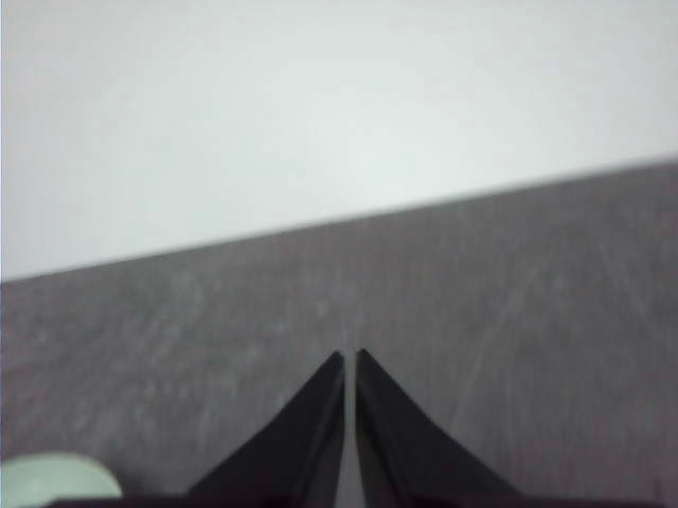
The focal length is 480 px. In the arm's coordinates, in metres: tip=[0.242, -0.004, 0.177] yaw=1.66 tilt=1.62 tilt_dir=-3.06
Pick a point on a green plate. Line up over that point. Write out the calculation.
Green plate: pixel (57, 477)
Going straight down, the gripper lands: below the picture
Offset right in the picture ≈ -0.225 m
Offset up in the picture ≈ 0.142 m
Picture right, in the arm's axes = (cos(yaw), sin(yaw)) = (cos(1.66), sin(1.66)) = (-0.089, 0.996)
Picture up, in the arm's axes = (-sin(yaw), cos(yaw)) = (-0.996, -0.089)
Move = offset right * picture right + offset up * picture up = -0.225 * (-0.089, 0.996) + 0.142 * (-0.996, -0.089) = (-0.121, -0.237) m
Target = tip + move = (0.242, -0.004) + (-0.121, -0.237) = (0.121, -0.241) m
Distance to move = sqrt((-0.121)^2 + (-0.237)^2) = 0.266 m
Lined up before the move (within 0.02 m)? 0.266 >= 0.02, so no
